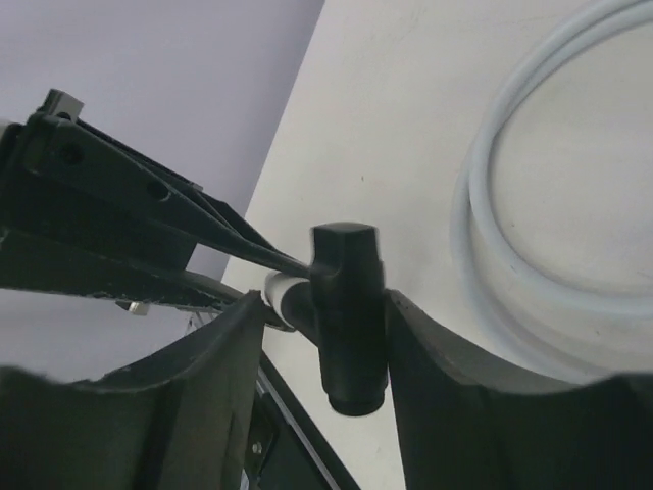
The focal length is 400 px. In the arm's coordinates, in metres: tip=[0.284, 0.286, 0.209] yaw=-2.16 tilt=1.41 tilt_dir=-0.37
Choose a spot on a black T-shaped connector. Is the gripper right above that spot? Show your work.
Black T-shaped connector: pixel (348, 285)
Going straight down, the gripper lands at: (563, 351)
Offset right in the image ≈ 0.022 m (as if seen from straight overhead; perspective puts the point's pixel left of the landing spot)
Offset up in the image ≈ -0.002 m
Image right, in the arm's axes = (cos(yaw), sin(yaw)) = (cos(-2.16), sin(-2.16)) = (-0.556, -0.831)
Image up, in the arm's axes = (-sin(yaw), cos(yaw)) = (0.831, -0.556)
Move = offset right · image right + offset up · image up = 0.022 · (-0.556, -0.831) + (-0.002) · (0.831, -0.556) = (-0.014, -0.017) m
New position = tip + move = (0.284, 0.286) + (-0.014, -0.017) = (0.270, 0.269) m
Distance to move = √((-0.014)² + (-0.017)²) = 0.022 m
Lined up (within 0.02 m)? 0.022 ≥ 0.02, so no
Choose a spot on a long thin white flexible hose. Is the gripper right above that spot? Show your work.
Long thin white flexible hose: pixel (604, 19)
Going straight down, the gripper lands at: (563, 351)
Offset right in the image ≈ 0.085 m
Offset up in the image ≈ 0.219 m
Image right, in the arm's axes = (cos(yaw), sin(yaw)) = (cos(-2.16), sin(-2.16)) = (-0.556, -0.831)
Image up, in the arm's axes = (-sin(yaw), cos(yaw)) = (0.831, -0.556)
Move = offset right · image right + offset up · image up = 0.085 · (-0.556, -0.831) + 0.219 · (0.831, -0.556) = (0.135, -0.192) m
New position = tip + move = (0.284, 0.286) + (0.135, -0.192) = (0.419, 0.094) m
Distance to move = √(0.135² + (-0.192)²) = 0.235 m
Lined up (within 0.02 m)? 0.235 ≥ 0.02, so no
